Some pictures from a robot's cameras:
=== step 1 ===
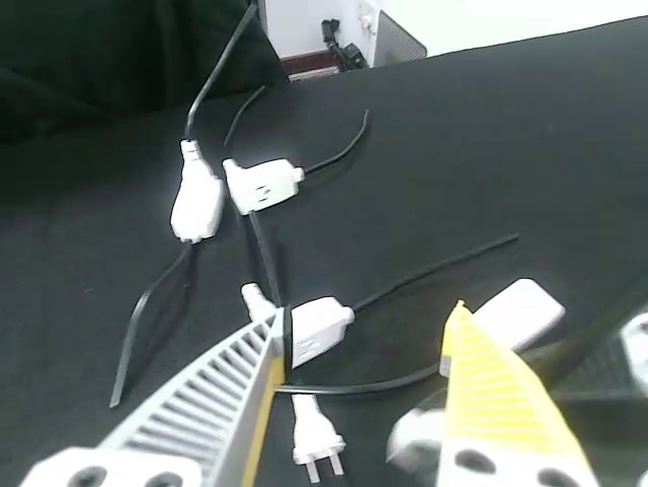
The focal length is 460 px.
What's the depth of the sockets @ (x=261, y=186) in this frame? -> 34.4 cm.
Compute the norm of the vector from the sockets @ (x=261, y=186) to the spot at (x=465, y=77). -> 23.7 cm.
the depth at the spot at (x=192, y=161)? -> 33.7 cm.
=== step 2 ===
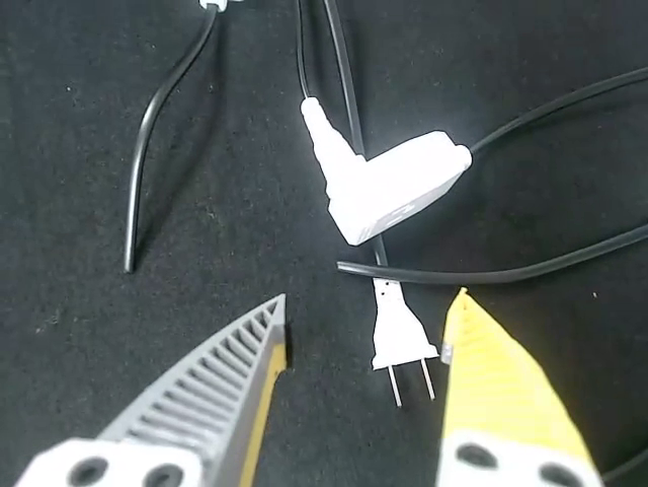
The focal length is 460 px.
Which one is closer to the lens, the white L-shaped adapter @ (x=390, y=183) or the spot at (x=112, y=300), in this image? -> The white L-shaped adapter @ (x=390, y=183).
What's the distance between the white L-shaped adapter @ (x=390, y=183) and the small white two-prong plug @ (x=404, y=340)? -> 6.1 cm.
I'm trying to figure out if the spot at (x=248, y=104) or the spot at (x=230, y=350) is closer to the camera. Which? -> The spot at (x=230, y=350).
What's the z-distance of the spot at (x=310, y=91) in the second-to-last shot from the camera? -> 43.6 cm.
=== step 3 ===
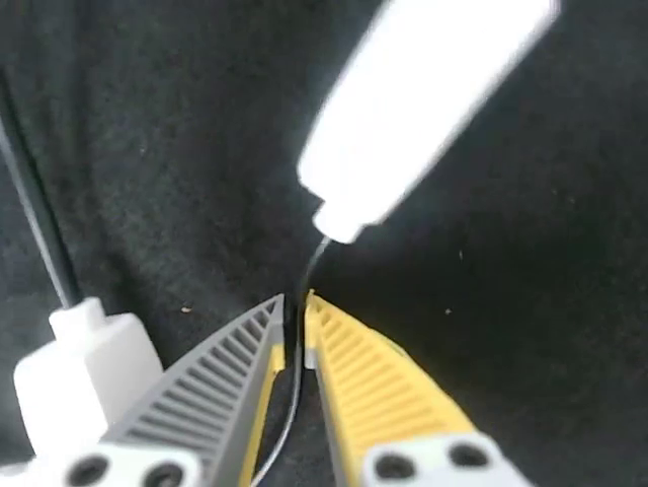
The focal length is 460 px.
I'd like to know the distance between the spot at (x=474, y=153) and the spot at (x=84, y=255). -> 10.0 cm.
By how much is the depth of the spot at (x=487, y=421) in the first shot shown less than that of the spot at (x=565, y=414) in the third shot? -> 4.1 cm.
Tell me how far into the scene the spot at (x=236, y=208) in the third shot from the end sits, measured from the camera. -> 34.9 cm.
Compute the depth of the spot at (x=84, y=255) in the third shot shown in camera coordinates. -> 11.9 cm.
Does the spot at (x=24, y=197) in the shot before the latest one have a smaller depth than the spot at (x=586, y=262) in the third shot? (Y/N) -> N.
